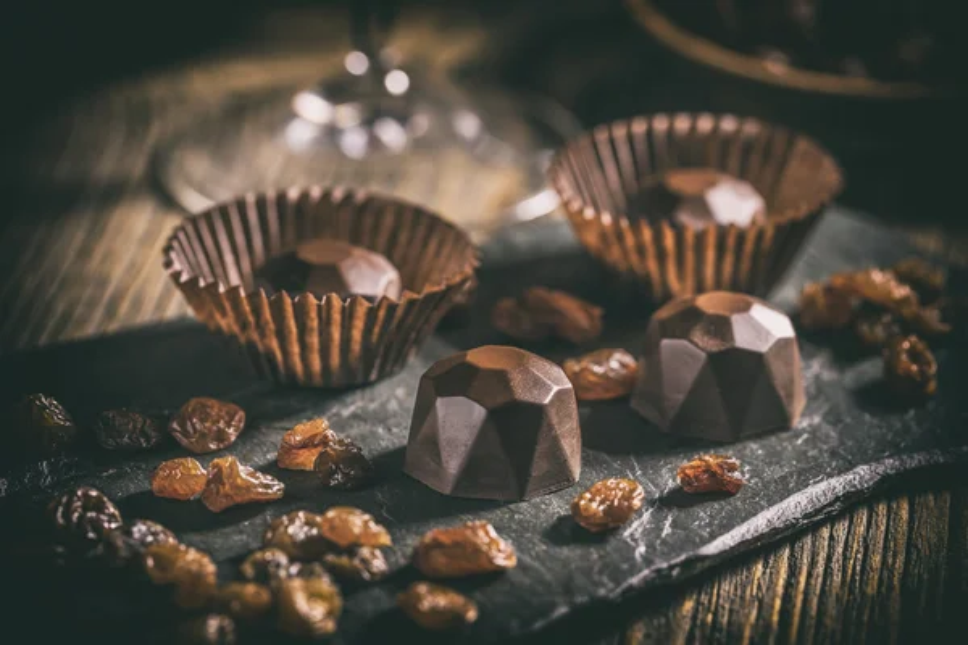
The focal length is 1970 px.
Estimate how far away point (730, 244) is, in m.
0.360
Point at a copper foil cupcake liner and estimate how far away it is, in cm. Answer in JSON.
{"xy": [305, 316], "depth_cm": 33.1}
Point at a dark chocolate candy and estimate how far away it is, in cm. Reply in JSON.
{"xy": [494, 426], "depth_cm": 30.9}
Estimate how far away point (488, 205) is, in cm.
43.6
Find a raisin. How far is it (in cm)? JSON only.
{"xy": [463, 552], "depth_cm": 29.6}
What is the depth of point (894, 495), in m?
0.329
